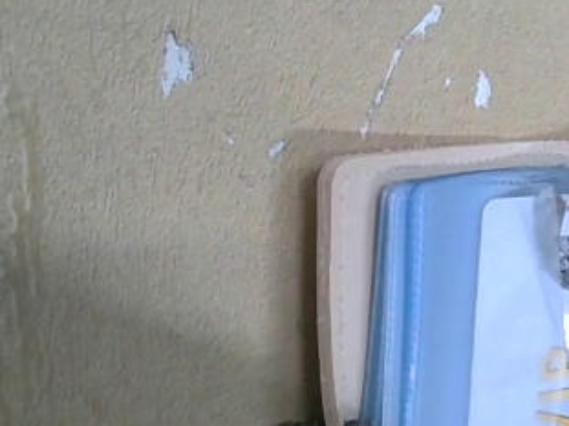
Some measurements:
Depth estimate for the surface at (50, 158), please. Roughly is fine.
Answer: Around 0.11 meters.
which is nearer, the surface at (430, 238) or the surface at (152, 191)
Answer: The surface at (152, 191).
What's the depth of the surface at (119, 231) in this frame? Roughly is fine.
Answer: Around 0.12 meters.
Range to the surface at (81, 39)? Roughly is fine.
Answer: Around 0.11 meters.
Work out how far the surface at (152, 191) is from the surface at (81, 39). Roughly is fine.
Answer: Around 0.02 meters.
